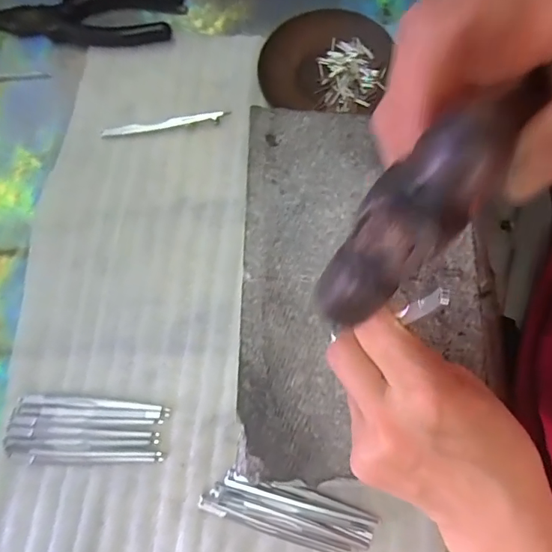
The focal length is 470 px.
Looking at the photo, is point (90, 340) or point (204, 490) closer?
point (204, 490)

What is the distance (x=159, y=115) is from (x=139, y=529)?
1.048ft

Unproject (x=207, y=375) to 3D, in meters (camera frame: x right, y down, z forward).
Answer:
(-0.050, 0.073, 0.344)

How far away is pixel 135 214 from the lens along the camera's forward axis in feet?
1.244

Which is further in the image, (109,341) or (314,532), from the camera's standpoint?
(109,341)

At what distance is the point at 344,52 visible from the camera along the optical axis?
414mm

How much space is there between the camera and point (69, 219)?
1.245 feet

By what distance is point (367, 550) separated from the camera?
0.303 m

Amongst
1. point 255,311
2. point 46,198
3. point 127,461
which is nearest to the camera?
point 255,311

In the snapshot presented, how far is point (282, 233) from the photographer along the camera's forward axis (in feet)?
1.026

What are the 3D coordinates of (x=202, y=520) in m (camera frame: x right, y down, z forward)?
(-0.050, 0.167, 0.317)

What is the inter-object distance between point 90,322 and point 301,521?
208 mm

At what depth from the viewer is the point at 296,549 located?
12.12 inches

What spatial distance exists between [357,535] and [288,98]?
339 mm

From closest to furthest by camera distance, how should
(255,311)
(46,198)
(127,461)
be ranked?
1. (255,311)
2. (127,461)
3. (46,198)

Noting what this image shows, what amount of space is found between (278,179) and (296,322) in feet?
0.326

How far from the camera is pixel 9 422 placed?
0.336 meters

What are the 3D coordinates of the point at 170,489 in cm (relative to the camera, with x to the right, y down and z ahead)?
(-7.3, 14.7, 32.2)

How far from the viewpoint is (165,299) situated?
35.9cm

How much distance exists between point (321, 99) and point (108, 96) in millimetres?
182

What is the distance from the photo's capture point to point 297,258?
307mm

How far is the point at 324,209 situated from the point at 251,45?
0.189 m

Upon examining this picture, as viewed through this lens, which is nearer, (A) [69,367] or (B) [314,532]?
(B) [314,532]
